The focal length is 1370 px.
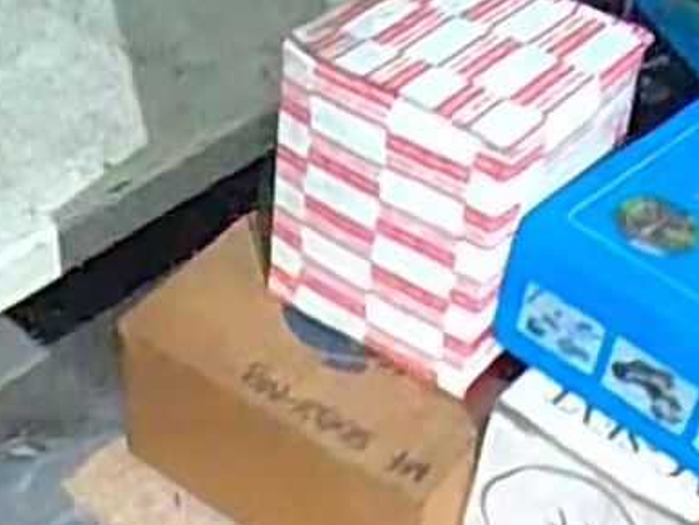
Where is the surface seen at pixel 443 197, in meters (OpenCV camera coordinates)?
(0.029, -0.020, 0.420)

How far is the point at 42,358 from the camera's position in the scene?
82.1cm

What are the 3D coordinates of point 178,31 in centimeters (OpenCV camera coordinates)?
(-10.5, -14.2, 84.4)

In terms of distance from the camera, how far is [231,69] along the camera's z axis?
31.90 inches

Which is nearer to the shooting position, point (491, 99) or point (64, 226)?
point (491, 99)

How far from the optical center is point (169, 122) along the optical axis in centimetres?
78.5

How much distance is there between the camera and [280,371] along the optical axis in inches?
18.54

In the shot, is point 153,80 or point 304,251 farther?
point 153,80

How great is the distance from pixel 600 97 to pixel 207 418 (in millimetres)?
171

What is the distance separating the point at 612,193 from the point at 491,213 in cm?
4.5

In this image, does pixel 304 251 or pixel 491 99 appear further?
pixel 304 251

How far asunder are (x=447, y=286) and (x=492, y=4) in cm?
9.4

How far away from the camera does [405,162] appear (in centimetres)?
42.5

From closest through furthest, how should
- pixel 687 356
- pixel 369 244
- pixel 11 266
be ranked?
pixel 687 356, pixel 369 244, pixel 11 266

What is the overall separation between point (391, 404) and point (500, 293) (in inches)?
2.28

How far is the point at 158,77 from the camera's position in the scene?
817mm

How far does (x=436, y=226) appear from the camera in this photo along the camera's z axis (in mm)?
428

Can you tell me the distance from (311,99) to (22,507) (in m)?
0.394

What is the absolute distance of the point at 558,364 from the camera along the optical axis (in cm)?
43.5

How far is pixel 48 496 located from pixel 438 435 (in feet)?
1.176

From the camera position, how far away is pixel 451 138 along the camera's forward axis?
1.344ft

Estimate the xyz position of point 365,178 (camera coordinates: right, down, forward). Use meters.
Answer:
(0.005, -0.027, 0.438)

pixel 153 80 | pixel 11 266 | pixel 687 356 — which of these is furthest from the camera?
pixel 153 80
